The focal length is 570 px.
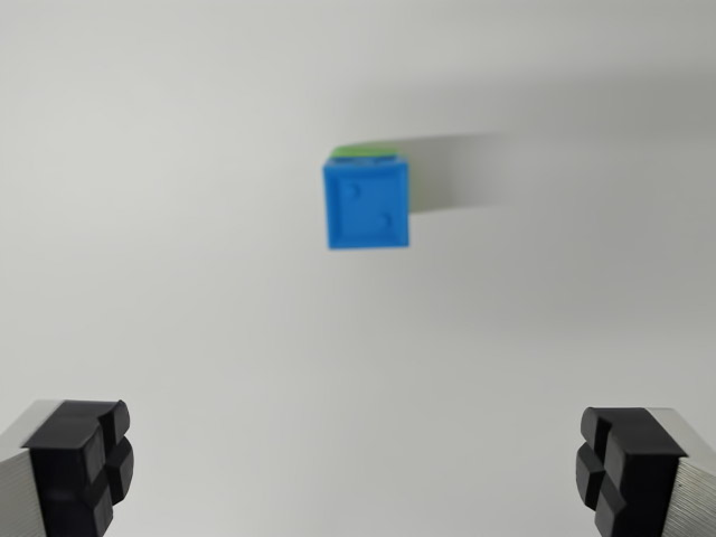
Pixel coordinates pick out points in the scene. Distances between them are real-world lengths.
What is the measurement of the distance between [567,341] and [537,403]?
6.3 cm

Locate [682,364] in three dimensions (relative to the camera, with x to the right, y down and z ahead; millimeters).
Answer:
(276, 82, 498)

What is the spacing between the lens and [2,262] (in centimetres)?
47.9

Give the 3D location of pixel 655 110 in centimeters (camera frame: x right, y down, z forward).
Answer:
(22.2, -12.3, 43.9)

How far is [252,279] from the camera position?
18.94 inches

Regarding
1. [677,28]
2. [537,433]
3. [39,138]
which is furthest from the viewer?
[537,433]

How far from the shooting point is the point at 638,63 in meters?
0.43

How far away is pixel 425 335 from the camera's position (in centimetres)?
49.3

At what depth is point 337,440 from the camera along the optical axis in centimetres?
52.3

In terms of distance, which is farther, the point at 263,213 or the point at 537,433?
the point at 537,433

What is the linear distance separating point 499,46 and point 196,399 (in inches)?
15.39

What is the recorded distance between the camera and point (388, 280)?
0.48 metres

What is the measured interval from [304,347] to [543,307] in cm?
20.9

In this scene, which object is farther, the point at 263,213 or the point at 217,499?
the point at 217,499

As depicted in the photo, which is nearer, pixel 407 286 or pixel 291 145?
pixel 291 145

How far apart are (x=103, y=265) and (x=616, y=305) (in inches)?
17.13

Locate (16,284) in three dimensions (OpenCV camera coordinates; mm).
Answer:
(-297, 12, 484)

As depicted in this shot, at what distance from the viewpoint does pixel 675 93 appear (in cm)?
43.6

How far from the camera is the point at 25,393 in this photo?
0.51 metres

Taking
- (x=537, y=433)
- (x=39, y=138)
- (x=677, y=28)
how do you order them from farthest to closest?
(x=537, y=433), (x=39, y=138), (x=677, y=28)

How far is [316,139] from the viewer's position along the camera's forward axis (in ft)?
1.47

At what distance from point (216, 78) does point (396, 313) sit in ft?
0.78

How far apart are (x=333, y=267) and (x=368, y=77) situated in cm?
15.4
